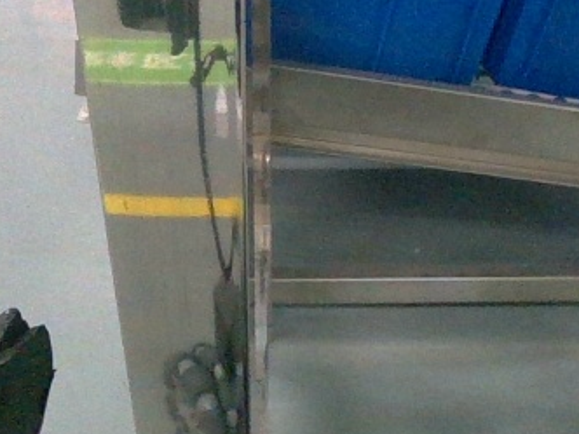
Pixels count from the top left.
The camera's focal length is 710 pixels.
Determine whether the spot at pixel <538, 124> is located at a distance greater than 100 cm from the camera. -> No
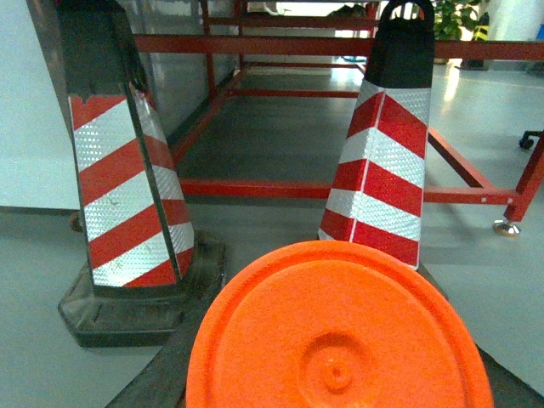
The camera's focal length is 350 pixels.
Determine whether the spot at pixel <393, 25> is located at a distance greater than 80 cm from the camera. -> No
